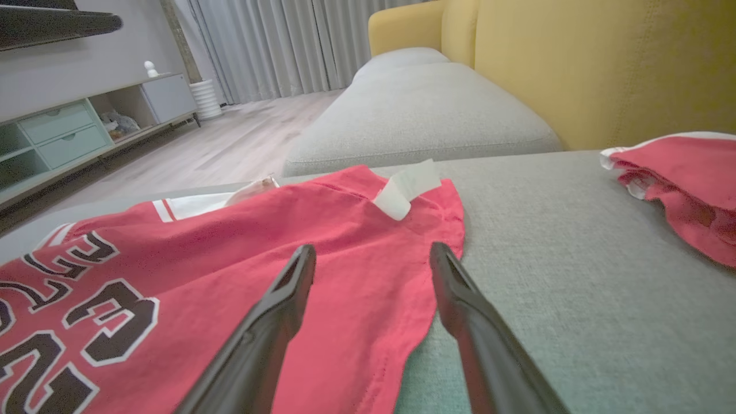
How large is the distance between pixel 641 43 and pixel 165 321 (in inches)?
24.03

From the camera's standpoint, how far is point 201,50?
321.3 cm

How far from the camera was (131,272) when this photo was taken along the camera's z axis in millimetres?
183

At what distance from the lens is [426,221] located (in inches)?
8.71

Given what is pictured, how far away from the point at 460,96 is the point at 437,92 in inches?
3.11

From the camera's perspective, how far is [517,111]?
21.94 inches

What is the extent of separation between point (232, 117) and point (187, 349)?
10.737 feet

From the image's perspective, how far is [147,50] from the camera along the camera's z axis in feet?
8.20

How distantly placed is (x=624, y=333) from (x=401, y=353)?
4.52 inches

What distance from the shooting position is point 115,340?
148 millimetres

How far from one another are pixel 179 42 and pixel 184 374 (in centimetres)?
359.2

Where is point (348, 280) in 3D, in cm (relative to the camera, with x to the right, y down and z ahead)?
(-1.2, 3.0, 16.8)

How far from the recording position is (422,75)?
3.217 feet

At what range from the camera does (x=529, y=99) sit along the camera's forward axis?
26.60 inches

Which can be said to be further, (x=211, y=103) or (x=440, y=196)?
(x=211, y=103)

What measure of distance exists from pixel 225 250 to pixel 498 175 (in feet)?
0.88

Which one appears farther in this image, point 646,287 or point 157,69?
point 157,69

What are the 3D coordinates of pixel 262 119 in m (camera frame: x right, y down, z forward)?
(-0.958, -0.991, 2.540)

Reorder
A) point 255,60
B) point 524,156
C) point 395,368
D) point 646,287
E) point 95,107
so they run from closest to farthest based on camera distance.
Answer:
point 395,368 < point 646,287 < point 524,156 < point 95,107 < point 255,60

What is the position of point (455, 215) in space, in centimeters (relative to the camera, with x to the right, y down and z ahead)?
(6.8, -1.1, 22.2)

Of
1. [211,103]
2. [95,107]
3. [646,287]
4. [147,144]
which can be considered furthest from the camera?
[211,103]

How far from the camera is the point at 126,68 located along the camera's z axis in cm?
230.4
